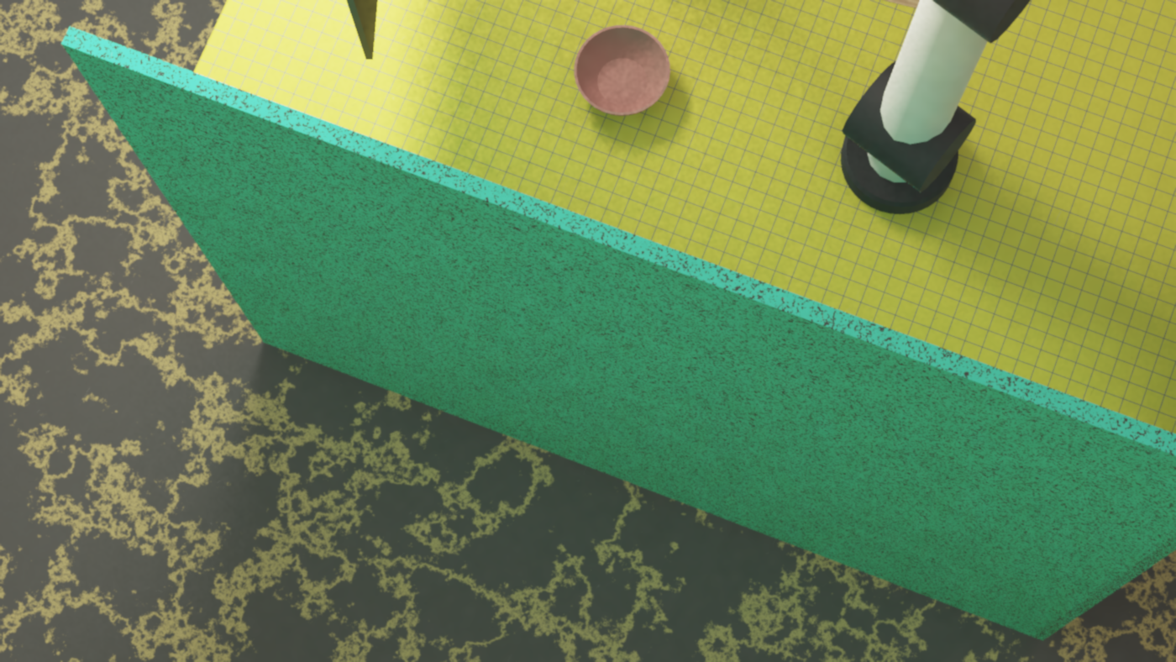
[request] Please report the distance between the lens and the bowl at (622,70).
a) 4.2 feet b) 8.3 feet c) 2.1 feet
[reply] b
[request] What's the camera's distance to the spot at pixel (986,55)?
a) 3.8 feet b) 5.6 feet c) 2.6 feet d) 8.3 feet
[reply] d
[request] depth from camera for the spot at pixel (243,23)
a) 17.2 feet b) 8.4 feet
[reply] b
